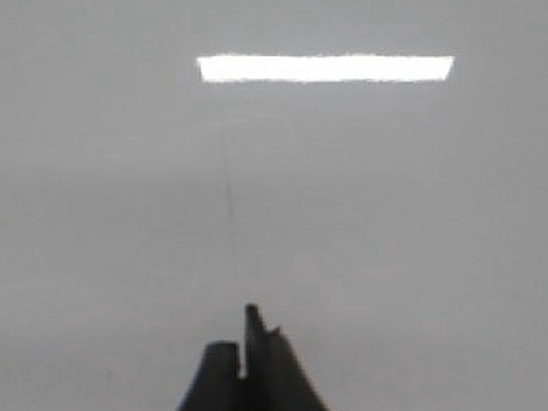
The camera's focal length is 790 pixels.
What's the depth to the spot at pixel 10,395? Round it.
Answer:
13 inches
what depth is the spot at pixel 452,190 at
Round it.
Answer:
12 inches
Between the spot at pixel 450,281 and the spot at pixel 511,182, what's the distance? Round it.
Answer:
2 inches
How far is the spot at pixel 274,296 from me, looking through this camera? Round it.
Answer:
12 inches
Estimate the camera's range to the spot at pixel 511,182. Round it.
Answer:
12 inches
